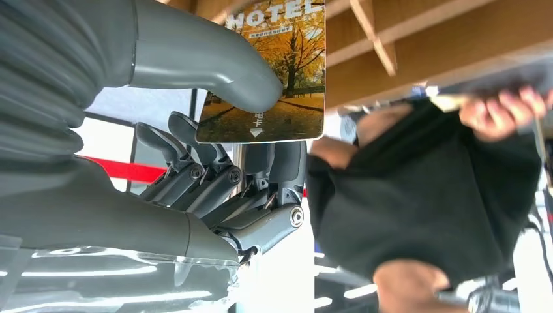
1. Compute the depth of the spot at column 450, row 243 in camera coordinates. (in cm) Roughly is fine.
55 cm
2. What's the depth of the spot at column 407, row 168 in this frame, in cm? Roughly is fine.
60 cm
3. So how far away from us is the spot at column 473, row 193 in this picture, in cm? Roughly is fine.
55 cm
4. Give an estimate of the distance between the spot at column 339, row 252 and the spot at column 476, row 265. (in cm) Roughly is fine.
27 cm
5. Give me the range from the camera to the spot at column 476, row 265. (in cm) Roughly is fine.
53 cm
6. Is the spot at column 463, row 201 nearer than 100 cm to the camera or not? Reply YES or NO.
YES
